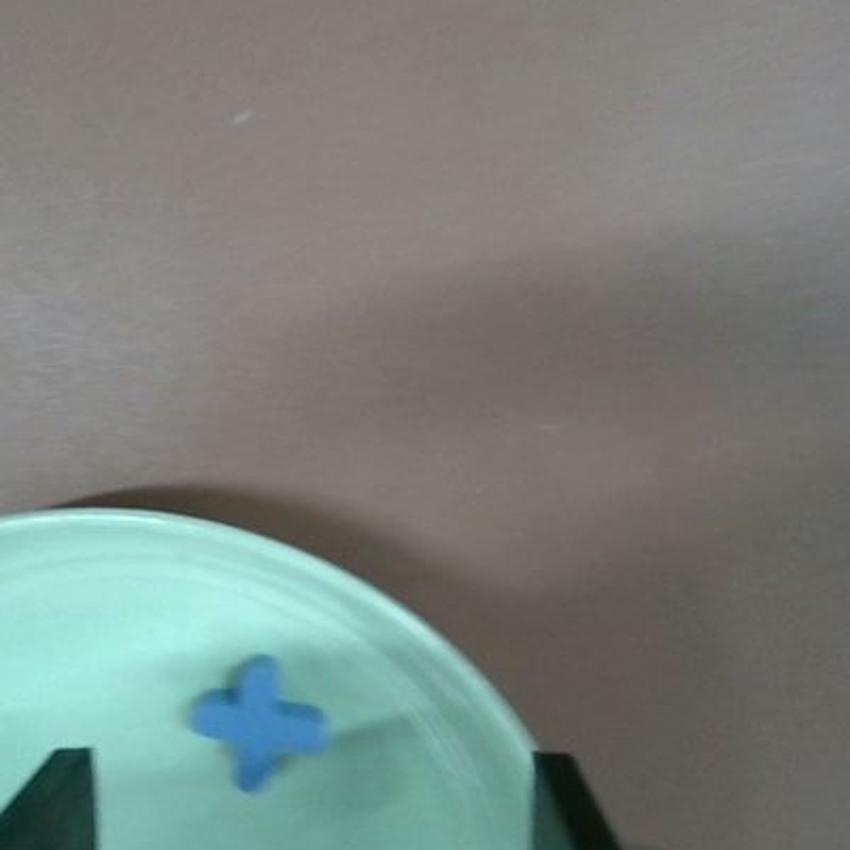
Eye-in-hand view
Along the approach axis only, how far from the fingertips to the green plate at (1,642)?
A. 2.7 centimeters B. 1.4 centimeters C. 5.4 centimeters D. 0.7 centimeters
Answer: A.
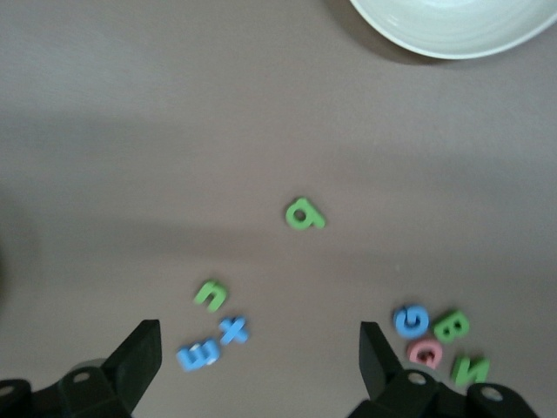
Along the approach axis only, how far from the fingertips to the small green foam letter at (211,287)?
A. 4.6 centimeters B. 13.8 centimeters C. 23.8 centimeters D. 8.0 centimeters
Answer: B.
